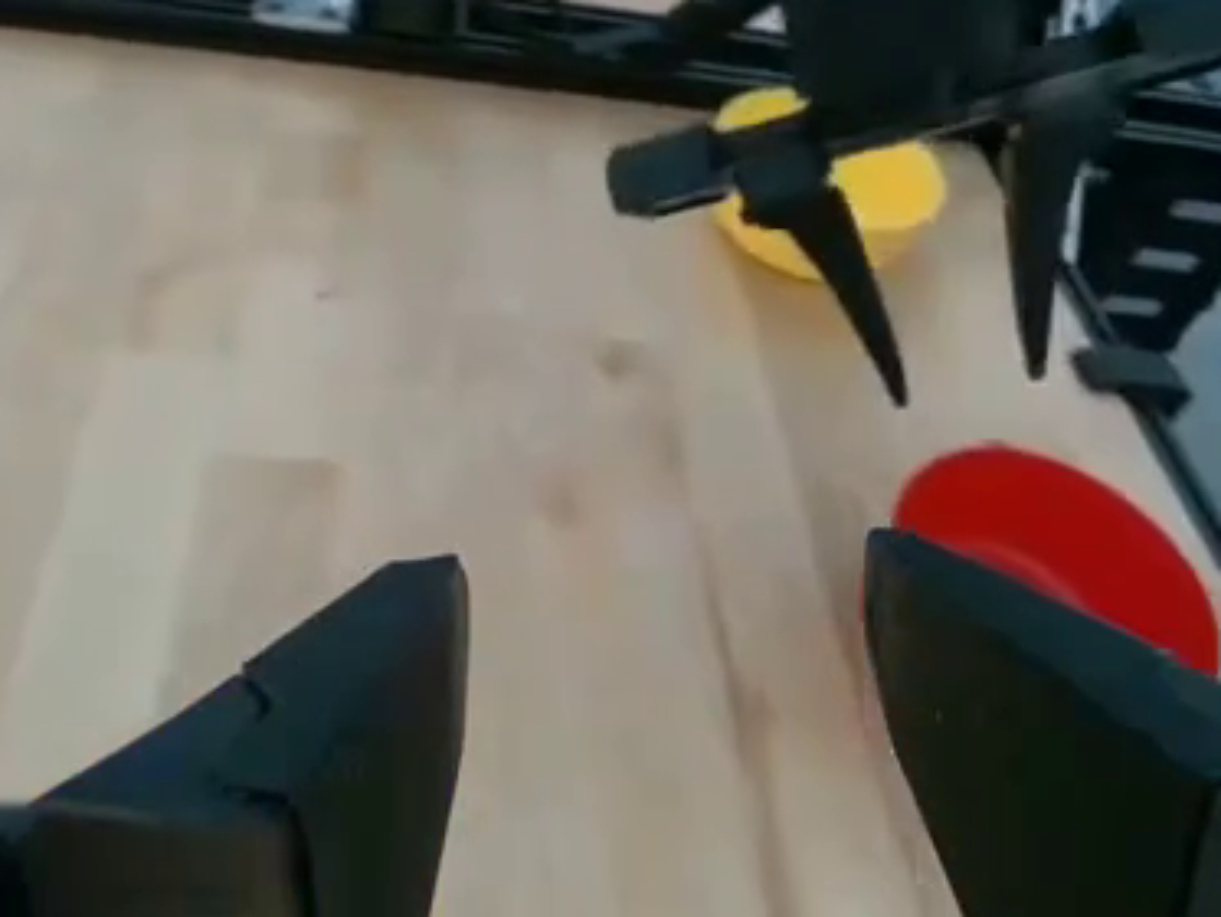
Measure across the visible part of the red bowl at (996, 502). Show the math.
Physical size ~ 10.9 cm
Edge pixels: (923, 469), (1210, 603)
Size in pixels = sqrt((1210 - 923)**2 + (603 - 469)**2) = 317 px
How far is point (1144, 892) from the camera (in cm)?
6.3
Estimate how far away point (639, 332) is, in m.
0.490
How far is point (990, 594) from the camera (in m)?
0.088
